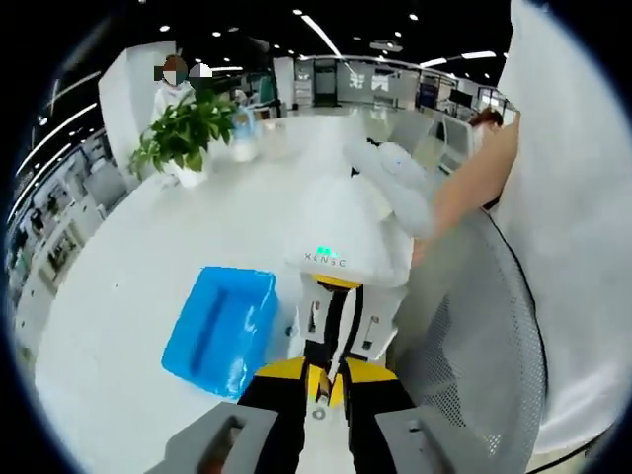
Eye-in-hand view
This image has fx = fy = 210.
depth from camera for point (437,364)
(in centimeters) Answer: ~22.3 cm
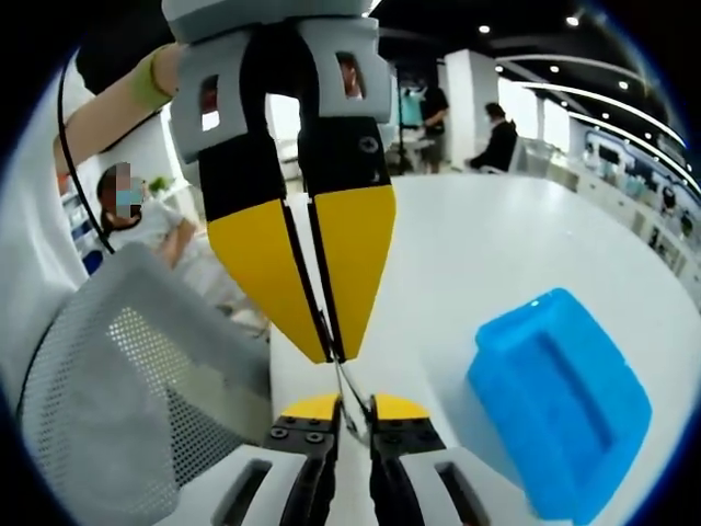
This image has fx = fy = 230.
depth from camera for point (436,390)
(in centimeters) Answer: ~15.9 cm
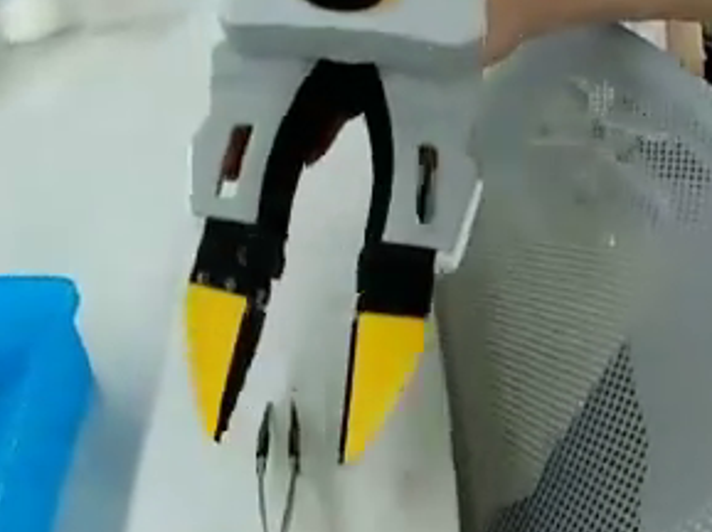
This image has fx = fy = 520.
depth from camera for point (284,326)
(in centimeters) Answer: ~24.7 cm
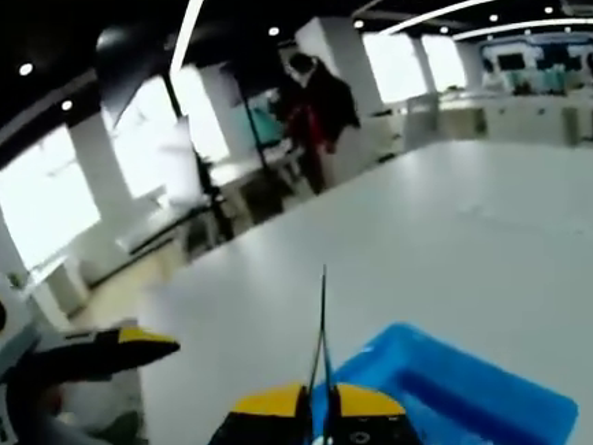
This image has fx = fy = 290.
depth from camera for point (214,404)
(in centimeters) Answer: ~26.1 cm
